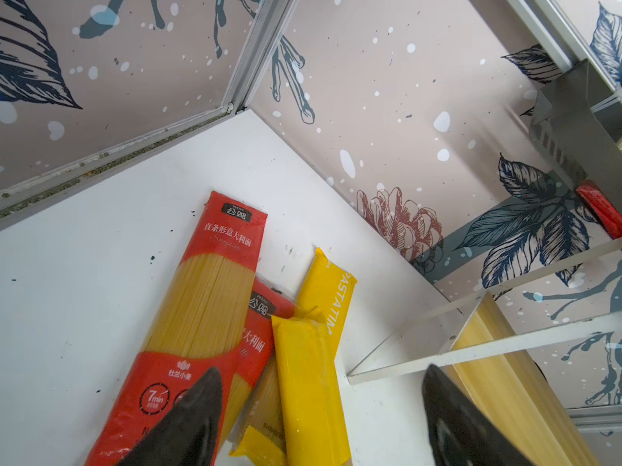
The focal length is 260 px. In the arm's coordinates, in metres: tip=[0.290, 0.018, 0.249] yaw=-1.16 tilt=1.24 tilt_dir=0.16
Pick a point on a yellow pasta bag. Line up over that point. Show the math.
Yellow pasta bag: pixel (308, 382)
Spot straight below the gripper: (166, 431)
Offset right in the image ≈ 0.118 m
Offset up in the image ≈ 0.041 m
Image right, in the arm's axes = (cos(yaw), sin(yaw)) = (cos(-1.16), sin(-1.16)) = (0.399, -0.917)
Image up, in the arm's axes = (-sin(yaw), cos(yaw)) = (0.917, 0.399)
Move = offset right × image right + offset up × image up = 0.118 × (0.399, -0.917) + 0.041 × (0.917, 0.399) = (0.085, -0.092) m
New position = tip + move = (0.290, 0.018) + (0.085, -0.092) = (0.375, -0.074) m
Length of the move = √(0.085² + (-0.092)²) = 0.125 m
Already lined up (within 0.02 m)? 0.125 ≥ 0.02, so no
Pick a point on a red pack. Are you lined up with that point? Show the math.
Red pack: pixel (163, 374)
Spot straight below the gripper: (166, 431)
Offset right in the image ≈ -0.025 m
Offset up in the image ≈ 0.034 m
Image right, in the arm's axes = (cos(yaw), sin(yaw)) = (cos(-1.16), sin(-1.16)) = (0.399, -0.917)
Image up, in the arm's axes = (-sin(yaw), cos(yaw)) = (0.917, 0.399)
Move = offset right × image right + offset up × image up = -0.025 × (0.399, -0.917) + 0.034 × (0.917, 0.399) = (0.021, 0.036) m
New position = tip + move = (0.290, 0.018) + (0.021, 0.036) = (0.311, 0.054) m
Length of the move = √(0.021² + 0.036²) = 0.042 m
Lined up (within 0.02 m)? 0.042 ≥ 0.02, so no
